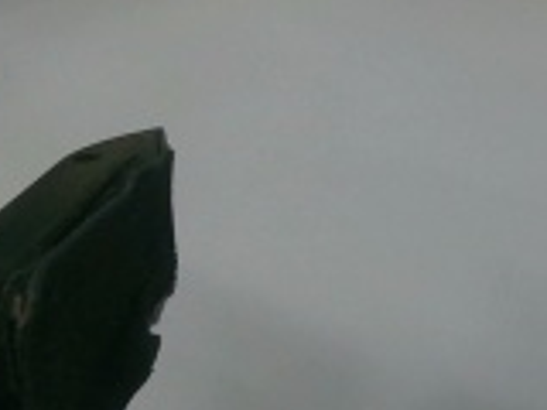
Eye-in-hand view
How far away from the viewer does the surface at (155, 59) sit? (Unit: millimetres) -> approx. 258 millimetres
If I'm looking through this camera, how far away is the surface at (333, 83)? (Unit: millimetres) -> approx. 238 millimetres
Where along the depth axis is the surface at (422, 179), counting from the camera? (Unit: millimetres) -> approx. 205 millimetres
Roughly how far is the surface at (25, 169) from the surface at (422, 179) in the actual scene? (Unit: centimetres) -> approx. 11.5 centimetres
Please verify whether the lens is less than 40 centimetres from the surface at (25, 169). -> yes
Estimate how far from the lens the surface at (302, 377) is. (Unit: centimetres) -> approx. 17.2 centimetres
